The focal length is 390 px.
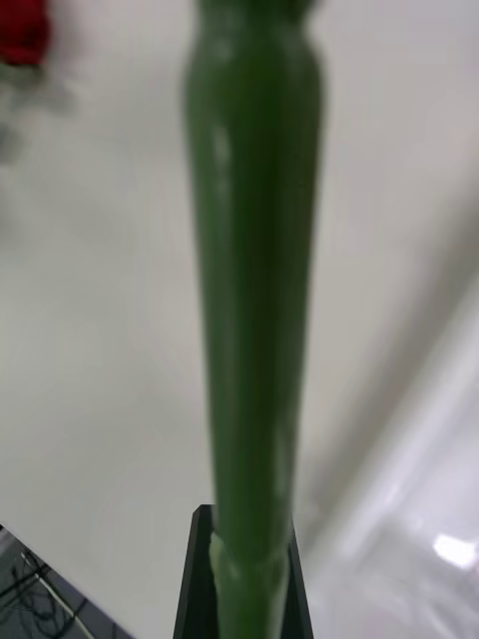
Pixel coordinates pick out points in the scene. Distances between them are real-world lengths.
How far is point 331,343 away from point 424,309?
0.177 ft

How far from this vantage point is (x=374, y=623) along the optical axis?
245mm

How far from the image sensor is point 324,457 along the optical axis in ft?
0.799

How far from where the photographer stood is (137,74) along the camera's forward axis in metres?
0.260

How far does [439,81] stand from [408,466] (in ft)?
0.679

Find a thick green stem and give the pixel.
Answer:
[254,300]

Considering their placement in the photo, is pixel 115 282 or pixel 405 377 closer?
pixel 405 377

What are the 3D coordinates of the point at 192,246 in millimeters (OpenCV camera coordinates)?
(-28, -49, 260)

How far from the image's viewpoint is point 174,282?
0.881 feet

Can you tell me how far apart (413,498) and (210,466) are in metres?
0.132

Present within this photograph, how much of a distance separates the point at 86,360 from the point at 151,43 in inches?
8.99

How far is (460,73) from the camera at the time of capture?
0.631 feet

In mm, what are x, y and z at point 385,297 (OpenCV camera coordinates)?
(84, -13, 219)

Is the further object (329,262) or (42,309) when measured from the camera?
(42,309)

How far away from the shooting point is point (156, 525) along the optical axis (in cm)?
30.3

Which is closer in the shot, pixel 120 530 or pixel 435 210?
pixel 435 210

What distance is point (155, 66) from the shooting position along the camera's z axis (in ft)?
0.834

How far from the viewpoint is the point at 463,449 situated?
21.2 cm
